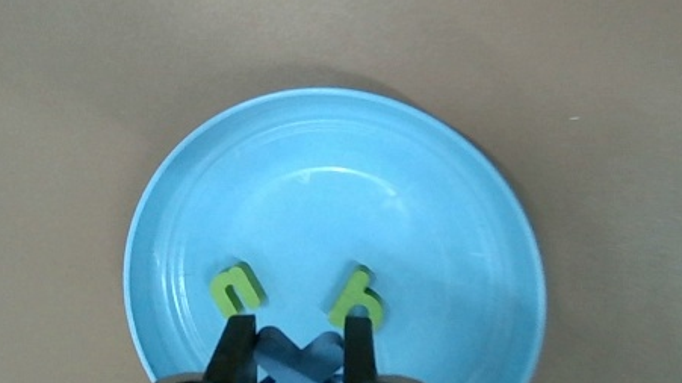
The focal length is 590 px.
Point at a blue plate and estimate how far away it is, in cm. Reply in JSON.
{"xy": [307, 185], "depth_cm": 28.8}
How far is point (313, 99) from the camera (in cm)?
26.4
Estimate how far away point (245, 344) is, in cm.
14.6
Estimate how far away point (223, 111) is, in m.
0.296
